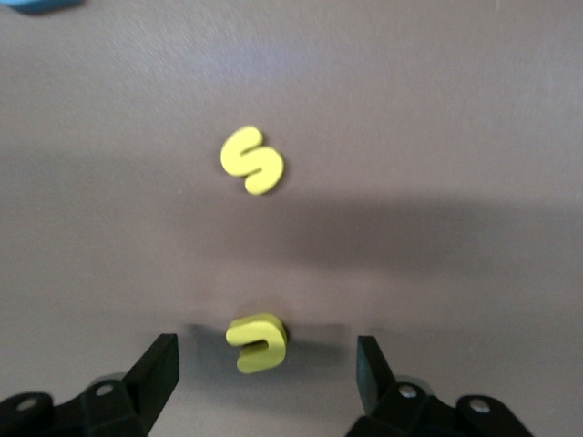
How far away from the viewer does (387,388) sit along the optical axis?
0.372 feet

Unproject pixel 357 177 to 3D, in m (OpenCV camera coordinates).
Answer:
(0.026, -0.018, 0.144)

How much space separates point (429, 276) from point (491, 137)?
62 millimetres

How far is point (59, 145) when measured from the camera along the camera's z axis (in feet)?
0.483

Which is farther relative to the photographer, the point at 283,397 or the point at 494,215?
the point at 283,397

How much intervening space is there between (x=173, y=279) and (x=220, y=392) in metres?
0.061

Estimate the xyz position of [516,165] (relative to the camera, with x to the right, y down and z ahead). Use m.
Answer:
(0.089, -0.022, 0.140)

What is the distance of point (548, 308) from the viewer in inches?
5.99

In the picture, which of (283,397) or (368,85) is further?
(283,397)

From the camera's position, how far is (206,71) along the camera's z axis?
5.44 inches

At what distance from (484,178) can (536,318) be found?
0.223 feet

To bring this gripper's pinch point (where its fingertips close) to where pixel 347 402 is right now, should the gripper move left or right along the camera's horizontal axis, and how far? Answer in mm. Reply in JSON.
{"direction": "right", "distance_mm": 37}

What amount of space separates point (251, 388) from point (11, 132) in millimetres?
155

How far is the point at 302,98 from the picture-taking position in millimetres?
139

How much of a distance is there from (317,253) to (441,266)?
53 mm

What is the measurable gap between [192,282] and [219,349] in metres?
0.035

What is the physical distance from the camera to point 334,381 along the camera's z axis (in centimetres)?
16.6

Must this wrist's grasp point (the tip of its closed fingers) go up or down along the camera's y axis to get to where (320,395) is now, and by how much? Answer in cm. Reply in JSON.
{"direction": "down", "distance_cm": 2.4}

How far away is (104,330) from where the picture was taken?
16.6cm

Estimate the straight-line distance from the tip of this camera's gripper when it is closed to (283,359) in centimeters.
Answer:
0.8

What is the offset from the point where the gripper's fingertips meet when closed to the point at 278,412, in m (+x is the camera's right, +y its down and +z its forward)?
(0.003, 0.035, 0.007)

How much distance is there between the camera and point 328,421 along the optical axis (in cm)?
17.1

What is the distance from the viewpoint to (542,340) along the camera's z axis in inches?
6.13

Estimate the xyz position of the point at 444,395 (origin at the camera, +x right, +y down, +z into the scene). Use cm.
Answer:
(7.1, 8.3, 16.4)
